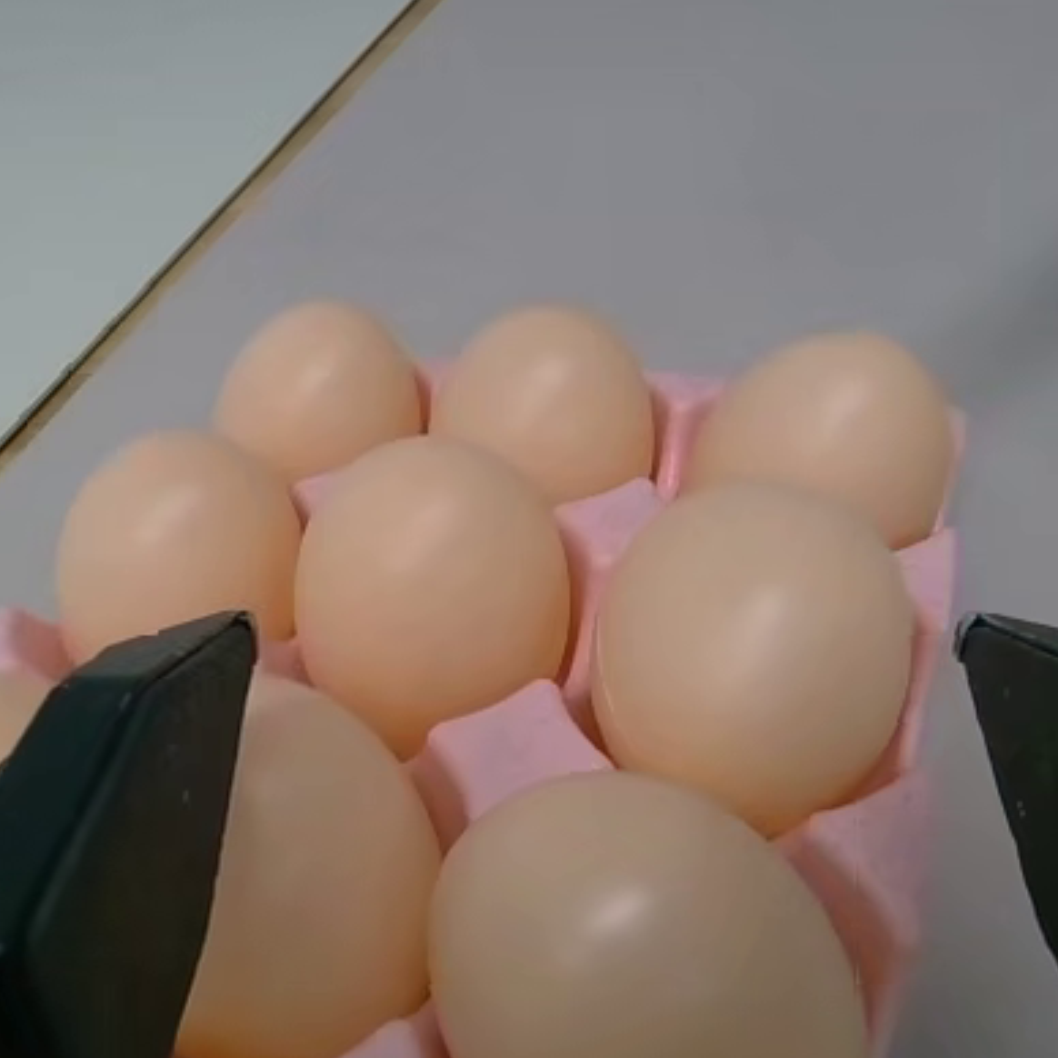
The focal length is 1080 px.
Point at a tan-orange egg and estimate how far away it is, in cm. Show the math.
Pixel: (753, 647)
Edge pixels: (612, 580), (899, 715)
Apparent size = sqrt((899 - 612)^2 + (715 - 580)^2) = 317 px
Physical size: about 3.6 cm
Distance from the camera = focal length * physical size / apparent size = 1080 * 3.6 / 317 = 12.3 cm
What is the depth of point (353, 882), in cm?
10.6
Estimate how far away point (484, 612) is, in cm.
13.5
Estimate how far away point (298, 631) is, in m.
0.143
